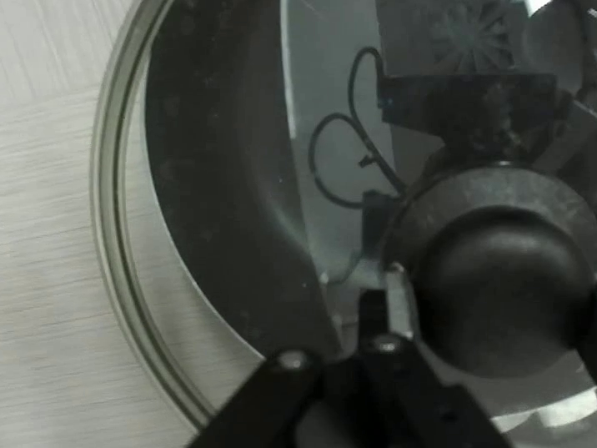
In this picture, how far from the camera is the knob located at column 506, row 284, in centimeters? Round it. 15 centimeters
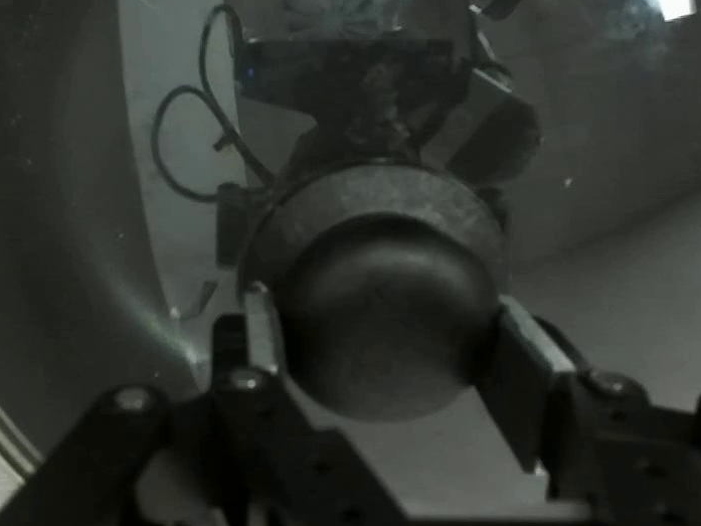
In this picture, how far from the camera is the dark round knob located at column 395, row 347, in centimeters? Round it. 16 centimeters
